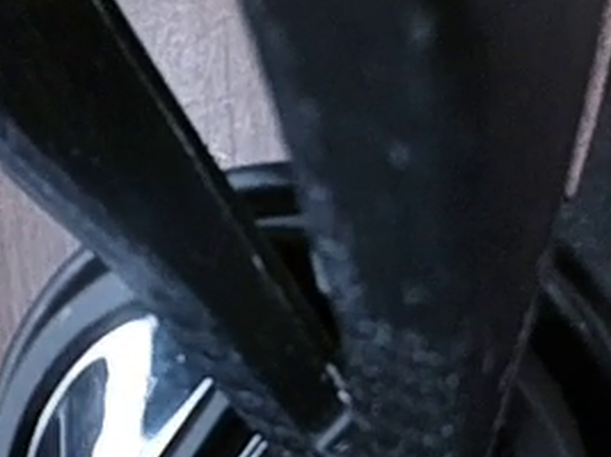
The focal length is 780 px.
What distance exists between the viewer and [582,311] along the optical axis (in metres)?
0.079

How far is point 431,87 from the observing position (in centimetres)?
3.0

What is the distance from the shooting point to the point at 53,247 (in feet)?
0.754

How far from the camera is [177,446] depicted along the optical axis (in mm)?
80

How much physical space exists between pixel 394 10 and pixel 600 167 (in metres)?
0.062

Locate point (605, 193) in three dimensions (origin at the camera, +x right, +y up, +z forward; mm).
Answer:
(34, 5, 84)

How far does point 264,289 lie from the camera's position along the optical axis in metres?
0.066

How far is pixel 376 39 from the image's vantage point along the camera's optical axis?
0.098ft

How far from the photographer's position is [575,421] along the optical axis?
7.6cm

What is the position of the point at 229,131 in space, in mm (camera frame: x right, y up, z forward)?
(-22, 28, 222)

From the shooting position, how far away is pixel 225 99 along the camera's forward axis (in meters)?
0.225

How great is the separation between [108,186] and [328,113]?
30 millimetres

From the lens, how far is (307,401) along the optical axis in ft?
0.220

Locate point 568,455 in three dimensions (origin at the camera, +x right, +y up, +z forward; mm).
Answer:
(26, -22, 72)
